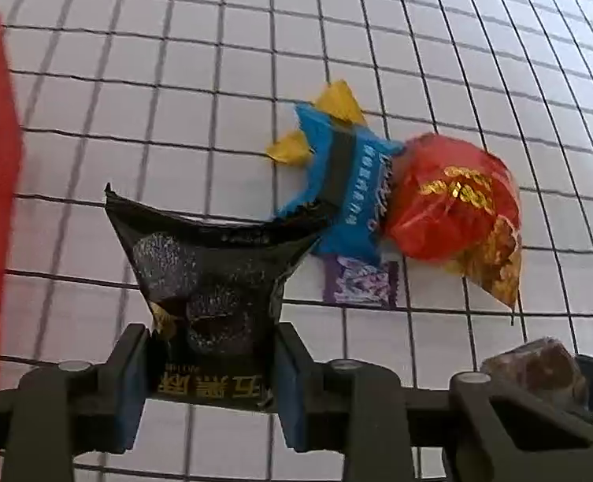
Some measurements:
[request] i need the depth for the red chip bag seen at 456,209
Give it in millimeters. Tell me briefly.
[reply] Looking through the camera, the red chip bag seen at 456,209 is about 289mm away.
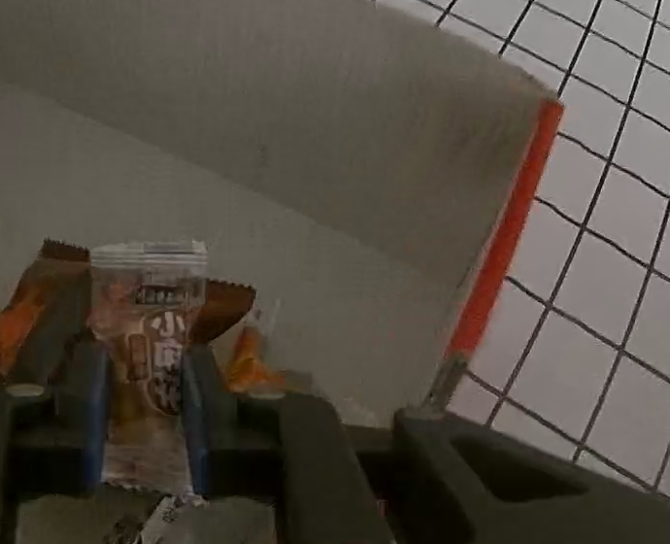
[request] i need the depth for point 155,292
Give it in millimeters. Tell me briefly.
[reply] Looking through the camera, point 155,292 is about 138mm away.
